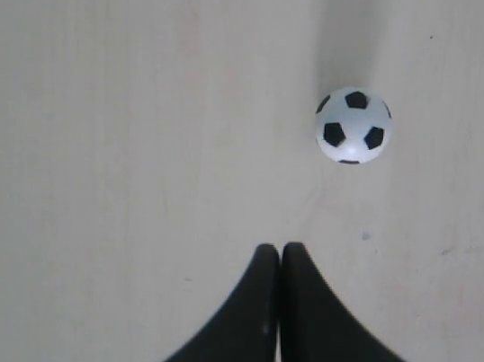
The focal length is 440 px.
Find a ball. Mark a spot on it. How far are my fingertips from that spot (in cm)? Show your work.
Where the fingertips would meet: at (282, 275), depth ≈ 12.0 cm
Ball: at (353, 117), depth ≈ 18.9 cm
Forward = object depth − fingertip depth = 18.9 − 12.0 = 6.9 cm
Right of the fingertips ≈ 3.0 cm
Down from the fingertips ≈ -4.9 cm
Total distance = √(forward² + right² + down²) = √(6.9² + 3.0² + (-4.9)²) = 9.0 cm
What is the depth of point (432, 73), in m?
0.234
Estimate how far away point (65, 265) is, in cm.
20.0
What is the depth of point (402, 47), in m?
0.227
